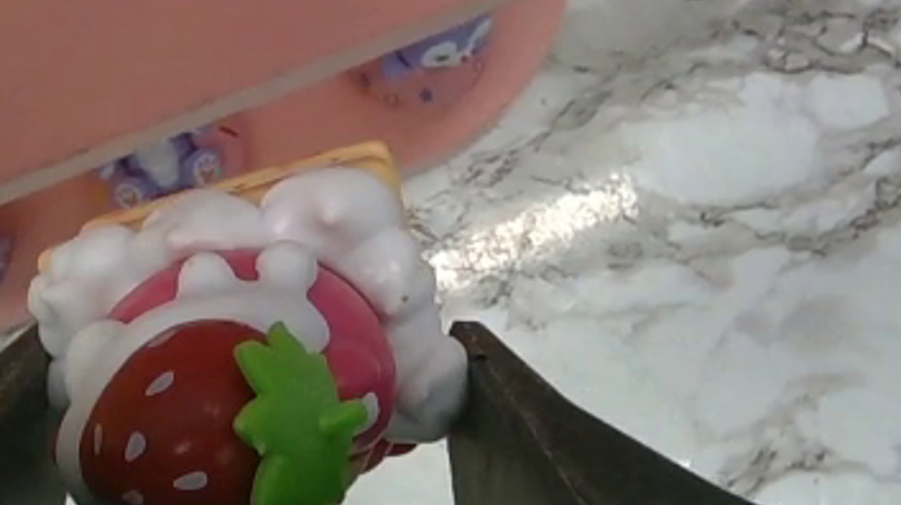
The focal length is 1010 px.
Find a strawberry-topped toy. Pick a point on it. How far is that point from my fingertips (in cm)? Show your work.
Where the fingertips would meet: at (261, 347), depth ≈ 14.9 cm
Strawberry-topped toy: at (248, 343), depth ≈ 9.8 cm
Ahead = object depth - fingertip depth = 9.8 - 14.9 = -5.1 cm
Right of the fingertips ≈ 0.1 cm
Down from the fingertips ≈ -0.7 cm
Total distance = sqrt(ahead^2 + right^2 + down^2) = sqrt((-5.1)^2 + 0.1^2 + (-0.7)^2) = 5.1 cm
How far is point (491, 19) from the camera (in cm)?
37.7
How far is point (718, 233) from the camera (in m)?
0.403
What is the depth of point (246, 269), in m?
0.112
